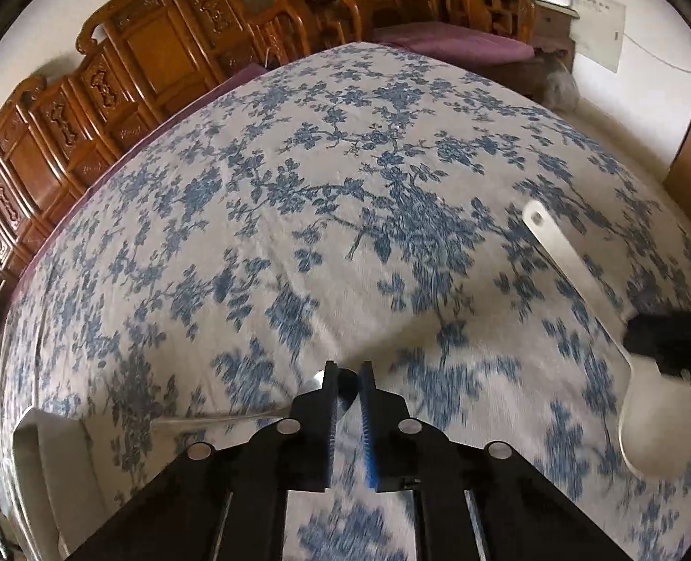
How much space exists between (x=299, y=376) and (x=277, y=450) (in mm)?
77

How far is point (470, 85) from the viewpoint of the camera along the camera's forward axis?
0.261 metres

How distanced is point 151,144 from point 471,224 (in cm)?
52.3

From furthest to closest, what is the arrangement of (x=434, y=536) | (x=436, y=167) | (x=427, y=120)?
1. (x=427, y=120)
2. (x=436, y=167)
3. (x=434, y=536)

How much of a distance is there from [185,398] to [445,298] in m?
0.164

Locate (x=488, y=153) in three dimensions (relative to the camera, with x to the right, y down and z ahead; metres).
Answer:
(0.112, -0.103, 0.196)

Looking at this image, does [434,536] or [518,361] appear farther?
[518,361]

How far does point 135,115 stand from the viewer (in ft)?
2.413

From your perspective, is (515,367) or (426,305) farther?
(426,305)

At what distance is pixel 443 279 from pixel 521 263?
0.050 m

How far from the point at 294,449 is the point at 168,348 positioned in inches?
5.74

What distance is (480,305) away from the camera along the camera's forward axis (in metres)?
0.140

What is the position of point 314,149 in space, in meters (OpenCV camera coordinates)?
(-0.028, -0.116, 0.238)

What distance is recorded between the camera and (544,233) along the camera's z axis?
0.398ft

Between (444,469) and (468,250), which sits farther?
(468,250)

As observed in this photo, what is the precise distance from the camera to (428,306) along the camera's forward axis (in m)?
0.146

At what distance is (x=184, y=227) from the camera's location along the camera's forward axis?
0.747ft

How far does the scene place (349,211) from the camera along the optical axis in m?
0.190

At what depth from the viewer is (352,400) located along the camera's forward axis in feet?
0.410

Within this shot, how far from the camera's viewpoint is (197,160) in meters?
0.289

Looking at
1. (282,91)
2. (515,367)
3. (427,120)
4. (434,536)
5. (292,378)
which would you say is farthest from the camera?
(282,91)

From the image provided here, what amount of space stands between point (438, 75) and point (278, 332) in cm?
35.1

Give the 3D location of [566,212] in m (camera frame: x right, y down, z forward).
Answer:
(0.153, -0.050, 0.155)
